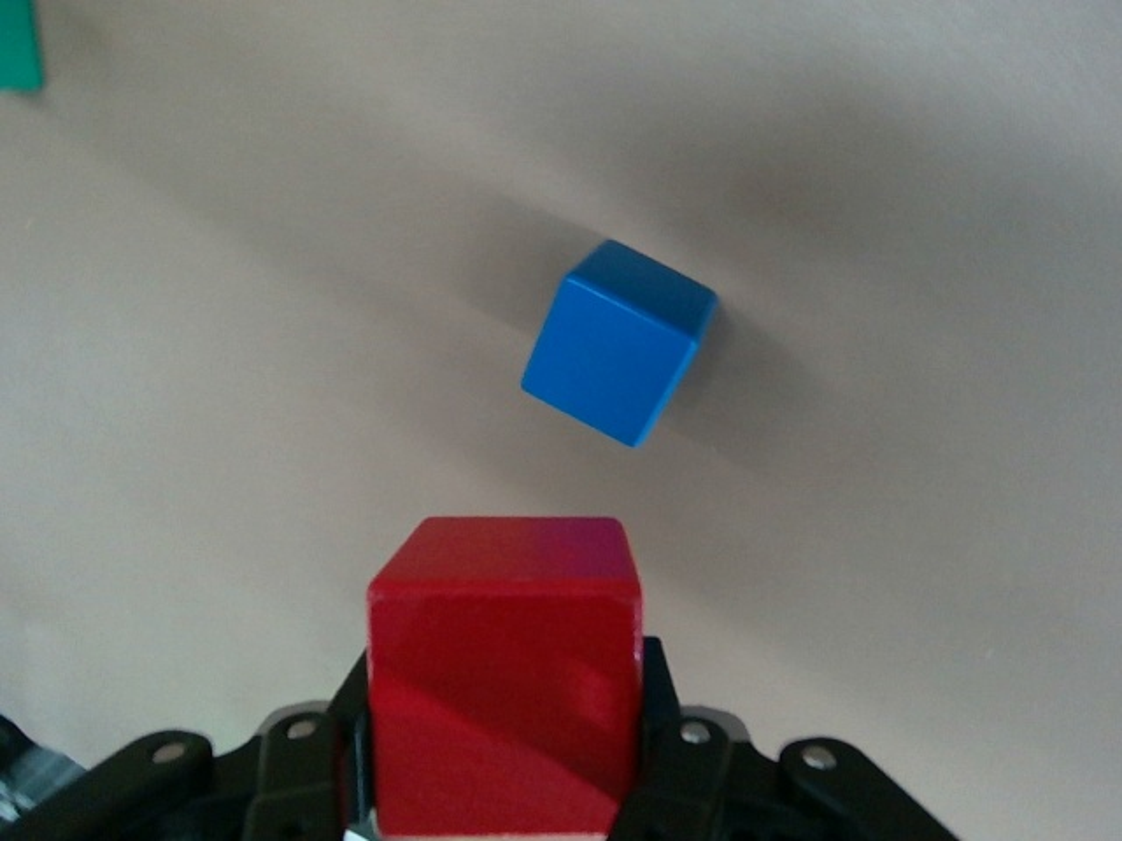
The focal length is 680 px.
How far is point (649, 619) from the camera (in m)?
0.345
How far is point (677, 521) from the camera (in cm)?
31.1
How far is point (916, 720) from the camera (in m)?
0.321
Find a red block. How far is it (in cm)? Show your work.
Location: (504, 649)
Opposite edges: (370, 677), (640, 677)
Size in the image = 640 − 370 = 270 px
Actual size ≈ 4.9 cm
Distance from the camera = focal length × actual size / size in the image = 680 × 4.9 / 270 = 12.3 cm
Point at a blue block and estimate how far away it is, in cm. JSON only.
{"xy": [617, 346], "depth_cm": 22.7}
